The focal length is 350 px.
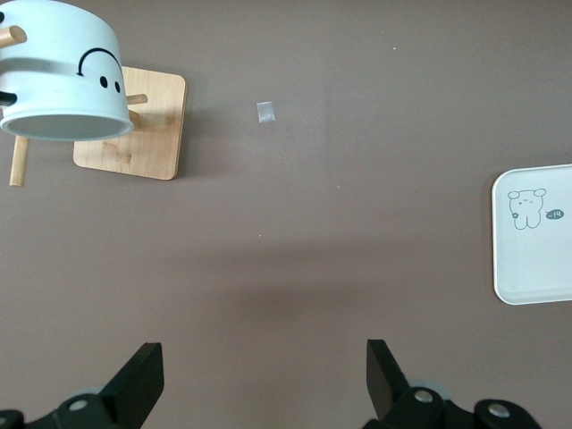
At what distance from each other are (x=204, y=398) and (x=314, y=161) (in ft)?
1.446

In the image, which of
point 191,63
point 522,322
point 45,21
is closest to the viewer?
point 45,21

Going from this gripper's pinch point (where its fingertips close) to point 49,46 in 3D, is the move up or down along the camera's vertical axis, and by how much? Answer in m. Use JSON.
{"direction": "up", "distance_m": 0.178}

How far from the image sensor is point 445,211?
546 millimetres

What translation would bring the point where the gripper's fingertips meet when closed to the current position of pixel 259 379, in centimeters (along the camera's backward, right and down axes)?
(-42.0, -3.9, 21.1)

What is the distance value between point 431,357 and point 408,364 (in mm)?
39

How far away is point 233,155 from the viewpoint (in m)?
0.540

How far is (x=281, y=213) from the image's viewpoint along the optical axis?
0.550 meters

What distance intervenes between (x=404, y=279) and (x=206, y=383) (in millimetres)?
377

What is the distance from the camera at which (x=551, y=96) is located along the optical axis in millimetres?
523

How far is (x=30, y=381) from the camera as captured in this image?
590 millimetres

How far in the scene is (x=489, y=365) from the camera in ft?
1.892

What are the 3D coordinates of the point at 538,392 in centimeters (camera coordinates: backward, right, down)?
(-58.2, 42.2, 29.5)

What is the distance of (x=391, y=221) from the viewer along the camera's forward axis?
0.549 m

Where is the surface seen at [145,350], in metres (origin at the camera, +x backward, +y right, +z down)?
(-0.138, -0.057, 0.053)

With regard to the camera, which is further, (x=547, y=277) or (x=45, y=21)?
(x=547, y=277)

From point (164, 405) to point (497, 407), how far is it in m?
0.628

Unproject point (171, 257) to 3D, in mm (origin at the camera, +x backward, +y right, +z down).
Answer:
(-561, -191, 64)

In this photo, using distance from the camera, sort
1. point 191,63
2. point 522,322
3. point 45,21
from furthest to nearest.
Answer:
point 522,322 → point 191,63 → point 45,21

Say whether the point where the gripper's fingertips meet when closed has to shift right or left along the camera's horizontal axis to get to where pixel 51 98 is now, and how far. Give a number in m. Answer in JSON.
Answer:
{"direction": "left", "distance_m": 0.153}

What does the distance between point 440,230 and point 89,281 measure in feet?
1.891

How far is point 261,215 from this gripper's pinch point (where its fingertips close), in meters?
0.394

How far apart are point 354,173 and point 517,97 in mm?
272

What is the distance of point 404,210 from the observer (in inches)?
21.53

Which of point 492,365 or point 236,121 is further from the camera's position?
point 492,365

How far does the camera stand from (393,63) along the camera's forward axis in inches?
20.49

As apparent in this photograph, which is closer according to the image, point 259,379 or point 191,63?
point 191,63
